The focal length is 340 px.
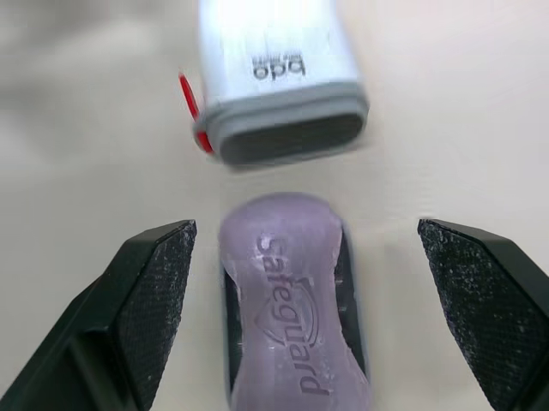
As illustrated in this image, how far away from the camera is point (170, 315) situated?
8.1cm

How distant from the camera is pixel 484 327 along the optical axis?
72 mm

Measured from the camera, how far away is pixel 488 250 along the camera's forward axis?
7.1cm

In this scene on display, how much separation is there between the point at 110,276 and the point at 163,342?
0.84 inches

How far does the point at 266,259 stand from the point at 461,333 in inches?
2.20

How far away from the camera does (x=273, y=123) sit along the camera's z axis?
120 millimetres

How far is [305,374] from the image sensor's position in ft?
0.309

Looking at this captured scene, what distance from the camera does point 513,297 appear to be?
6.3 cm

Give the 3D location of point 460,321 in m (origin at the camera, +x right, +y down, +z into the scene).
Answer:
(0.045, 0.028, 0.081)

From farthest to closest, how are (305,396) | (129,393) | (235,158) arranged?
(235,158)
(305,396)
(129,393)

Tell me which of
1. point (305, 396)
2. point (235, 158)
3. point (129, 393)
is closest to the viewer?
point (129, 393)

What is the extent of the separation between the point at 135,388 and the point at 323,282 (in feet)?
0.195

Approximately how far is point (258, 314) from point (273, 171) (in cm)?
7.2

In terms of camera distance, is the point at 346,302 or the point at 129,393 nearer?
the point at 129,393

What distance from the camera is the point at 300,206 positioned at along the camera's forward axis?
0.115m

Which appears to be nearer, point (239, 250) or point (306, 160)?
point (239, 250)

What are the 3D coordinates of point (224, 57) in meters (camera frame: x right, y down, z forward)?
(-0.020, -0.057, 0.129)

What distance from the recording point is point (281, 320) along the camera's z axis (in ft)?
0.327

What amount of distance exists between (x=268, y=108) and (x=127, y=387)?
0.094 metres

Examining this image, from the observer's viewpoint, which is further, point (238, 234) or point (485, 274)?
point (238, 234)

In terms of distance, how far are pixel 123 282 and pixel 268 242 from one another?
51 millimetres

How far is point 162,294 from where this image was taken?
76 mm

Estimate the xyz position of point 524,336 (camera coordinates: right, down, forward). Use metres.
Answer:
(0.045, 0.024, 0.060)
